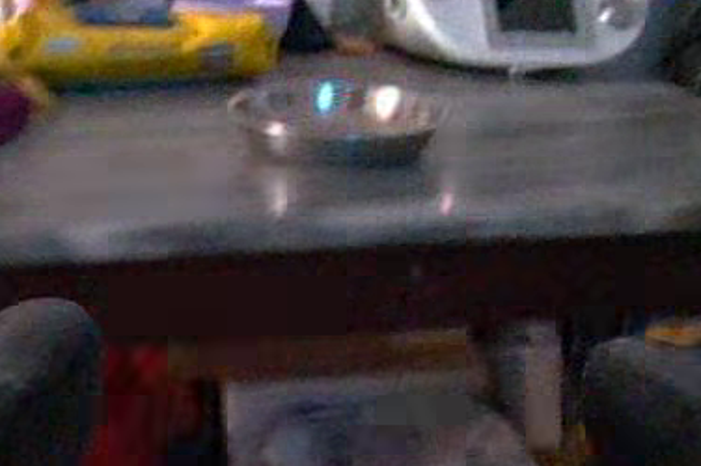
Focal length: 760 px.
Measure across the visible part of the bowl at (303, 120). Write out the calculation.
True size ≈ 13.6 cm
Edges: (231, 117), (437, 127)
Size in the image = √((437 − 231)² + (127 − 117)²) = 206 px
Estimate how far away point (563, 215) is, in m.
0.444
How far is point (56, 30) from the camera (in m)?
0.658
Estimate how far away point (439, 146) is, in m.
0.541
